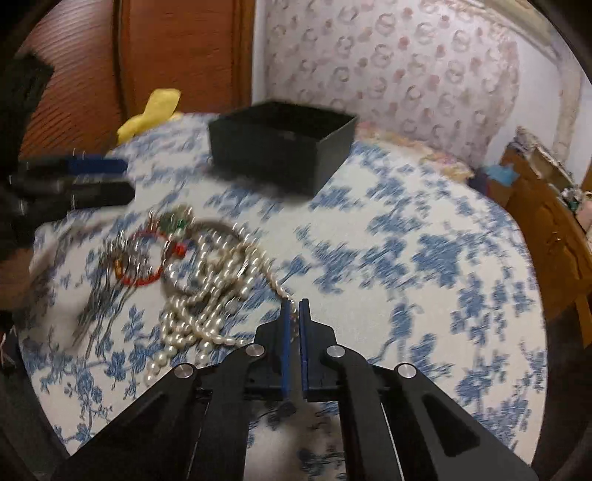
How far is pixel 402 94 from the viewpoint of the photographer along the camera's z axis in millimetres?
1439

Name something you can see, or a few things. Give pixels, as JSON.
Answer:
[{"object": "pearl necklace", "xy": [207, 281]}]

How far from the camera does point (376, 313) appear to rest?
0.449ft

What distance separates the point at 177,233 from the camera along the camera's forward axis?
16.7cm

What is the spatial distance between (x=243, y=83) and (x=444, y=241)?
1.480m

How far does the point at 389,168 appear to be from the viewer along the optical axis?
0.874 ft

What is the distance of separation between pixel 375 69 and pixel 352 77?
22.7 cm

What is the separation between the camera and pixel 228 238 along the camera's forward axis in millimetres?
166

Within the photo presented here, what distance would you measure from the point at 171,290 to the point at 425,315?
0.581 feet

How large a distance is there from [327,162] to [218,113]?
1.215 metres

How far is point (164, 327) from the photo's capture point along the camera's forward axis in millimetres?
117

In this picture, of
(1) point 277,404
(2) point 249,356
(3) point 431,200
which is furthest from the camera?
(3) point 431,200

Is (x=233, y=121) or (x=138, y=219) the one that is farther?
(x=233, y=121)

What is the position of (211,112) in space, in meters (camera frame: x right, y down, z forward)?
(-0.461, -0.759, 1.031)

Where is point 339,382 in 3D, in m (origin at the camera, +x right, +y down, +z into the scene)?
(0.015, 0.045, 0.067)

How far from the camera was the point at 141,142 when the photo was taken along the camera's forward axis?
12.31 inches

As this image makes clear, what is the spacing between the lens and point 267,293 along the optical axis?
0.468ft

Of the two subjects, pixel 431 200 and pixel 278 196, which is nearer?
pixel 278 196
